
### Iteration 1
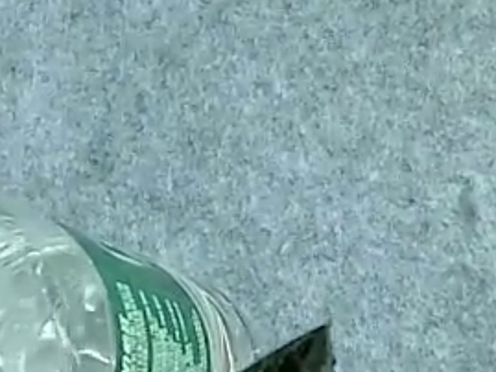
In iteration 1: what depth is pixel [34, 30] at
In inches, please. 12.9 in
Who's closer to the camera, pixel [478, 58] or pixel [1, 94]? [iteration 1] Pixel [478, 58]

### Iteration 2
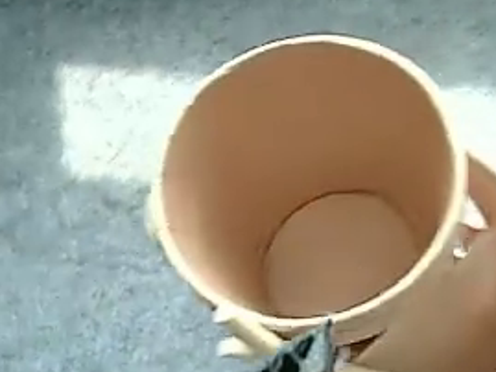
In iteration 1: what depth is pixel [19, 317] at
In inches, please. 5.9 in
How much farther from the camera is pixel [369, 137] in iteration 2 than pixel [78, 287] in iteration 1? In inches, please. 3.2 in
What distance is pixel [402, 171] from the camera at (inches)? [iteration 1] 10.9 in
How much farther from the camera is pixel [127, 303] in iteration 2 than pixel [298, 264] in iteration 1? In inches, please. 4.9 in
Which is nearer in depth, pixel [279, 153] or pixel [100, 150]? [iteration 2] Pixel [279, 153]
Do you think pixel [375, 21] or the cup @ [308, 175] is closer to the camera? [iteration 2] The cup @ [308, 175]
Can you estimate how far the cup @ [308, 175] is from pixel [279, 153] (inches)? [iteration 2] 0.7 in
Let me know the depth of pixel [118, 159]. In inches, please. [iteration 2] 17.2 in
